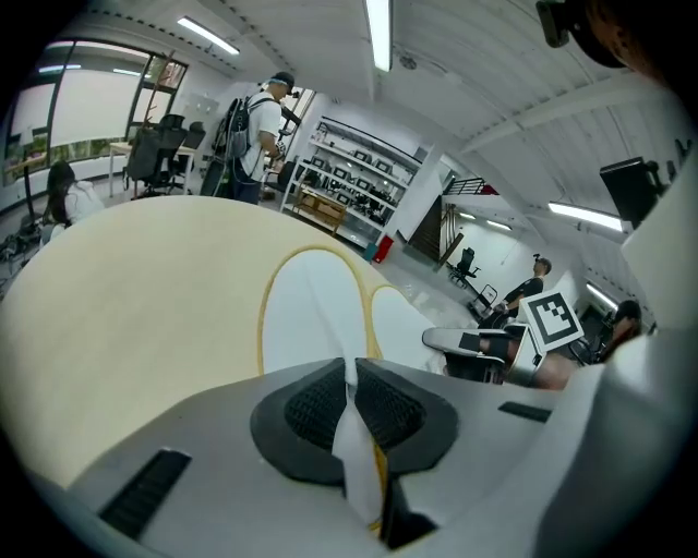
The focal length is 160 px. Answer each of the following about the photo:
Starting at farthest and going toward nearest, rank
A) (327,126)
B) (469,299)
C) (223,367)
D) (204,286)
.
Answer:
(469,299)
(327,126)
(204,286)
(223,367)

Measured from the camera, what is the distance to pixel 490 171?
239.5 cm

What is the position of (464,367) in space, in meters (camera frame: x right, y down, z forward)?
(0.144, 0.114, 0.171)

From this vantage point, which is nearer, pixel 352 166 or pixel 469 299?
pixel 352 166

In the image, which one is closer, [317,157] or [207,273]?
[207,273]

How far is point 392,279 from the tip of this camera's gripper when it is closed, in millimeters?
2737

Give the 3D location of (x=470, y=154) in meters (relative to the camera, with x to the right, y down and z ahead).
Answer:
(2.342, -2.439, 2.350)

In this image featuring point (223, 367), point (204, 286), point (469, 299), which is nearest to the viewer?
point (223, 367)

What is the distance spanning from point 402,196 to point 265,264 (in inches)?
115.50

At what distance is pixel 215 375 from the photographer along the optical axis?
14.2 cm

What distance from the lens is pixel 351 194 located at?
2.842 metres

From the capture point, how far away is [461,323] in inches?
107.23

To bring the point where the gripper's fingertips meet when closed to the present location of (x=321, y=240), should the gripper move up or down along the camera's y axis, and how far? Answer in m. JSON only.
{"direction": "up", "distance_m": 0.202}

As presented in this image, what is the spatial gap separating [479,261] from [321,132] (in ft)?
18.397

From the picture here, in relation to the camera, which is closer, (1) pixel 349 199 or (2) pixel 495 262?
(1) pixel 349 199

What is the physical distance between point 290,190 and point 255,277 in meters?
3.323

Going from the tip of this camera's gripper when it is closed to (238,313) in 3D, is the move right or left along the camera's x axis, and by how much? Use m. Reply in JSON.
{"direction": "left", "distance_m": 0.182}

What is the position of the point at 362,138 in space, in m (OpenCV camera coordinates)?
(0.197, -2.361, 2.298)

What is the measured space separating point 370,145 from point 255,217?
9.676ft

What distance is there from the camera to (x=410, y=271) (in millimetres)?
3549

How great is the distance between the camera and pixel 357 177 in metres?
2.684

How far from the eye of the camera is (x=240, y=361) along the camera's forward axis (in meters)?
0.172

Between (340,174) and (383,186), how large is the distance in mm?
804

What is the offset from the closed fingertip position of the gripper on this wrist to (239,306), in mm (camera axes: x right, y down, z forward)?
(-187, -7, 125)

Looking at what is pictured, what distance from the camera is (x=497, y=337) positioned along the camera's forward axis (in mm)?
149

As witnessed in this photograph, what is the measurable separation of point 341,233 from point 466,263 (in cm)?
375.6

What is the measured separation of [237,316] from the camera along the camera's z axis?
219mm
